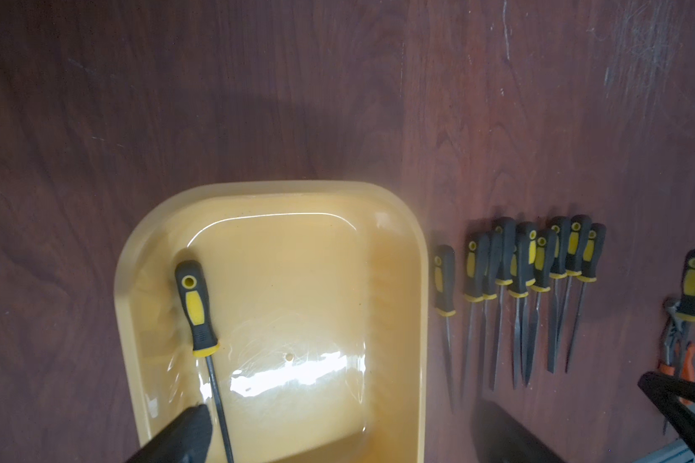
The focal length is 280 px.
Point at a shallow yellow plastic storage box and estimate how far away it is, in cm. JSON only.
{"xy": [312, 253], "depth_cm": 21.8}
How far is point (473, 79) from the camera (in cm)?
24.1
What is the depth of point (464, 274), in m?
0.274
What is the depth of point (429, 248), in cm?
25.5
